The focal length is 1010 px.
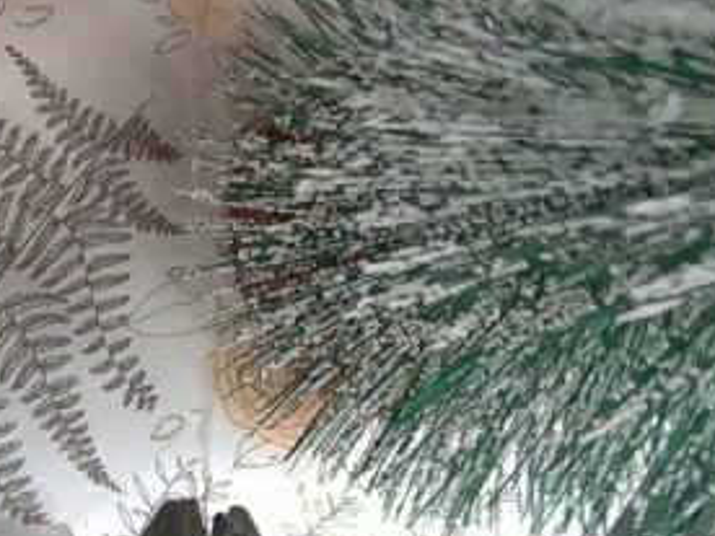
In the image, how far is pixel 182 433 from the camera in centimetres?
25.0

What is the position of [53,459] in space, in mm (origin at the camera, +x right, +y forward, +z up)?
(-73, 233, -46)

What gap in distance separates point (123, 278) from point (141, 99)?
45 millimetres

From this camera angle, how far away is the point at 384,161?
0.172 metres

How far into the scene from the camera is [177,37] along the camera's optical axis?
263mm

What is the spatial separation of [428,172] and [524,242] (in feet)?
0.070

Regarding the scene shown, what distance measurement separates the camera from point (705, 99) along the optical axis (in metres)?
0.130

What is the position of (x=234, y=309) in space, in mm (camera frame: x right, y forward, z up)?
(-32, 261, -11)

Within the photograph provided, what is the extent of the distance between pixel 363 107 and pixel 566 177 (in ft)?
0.141

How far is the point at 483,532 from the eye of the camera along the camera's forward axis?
11.34 inches

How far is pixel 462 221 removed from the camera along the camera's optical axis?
0.161 metres

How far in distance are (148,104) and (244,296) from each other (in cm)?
5.4

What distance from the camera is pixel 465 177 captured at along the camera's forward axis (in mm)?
160

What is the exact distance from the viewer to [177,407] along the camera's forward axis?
0.251 m

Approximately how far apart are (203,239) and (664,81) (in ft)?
0.484

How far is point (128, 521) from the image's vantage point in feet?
0.789

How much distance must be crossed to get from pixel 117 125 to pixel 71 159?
0.050 feet

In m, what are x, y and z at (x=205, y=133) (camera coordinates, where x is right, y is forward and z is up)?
(-0.039, 0.263, 0.034)
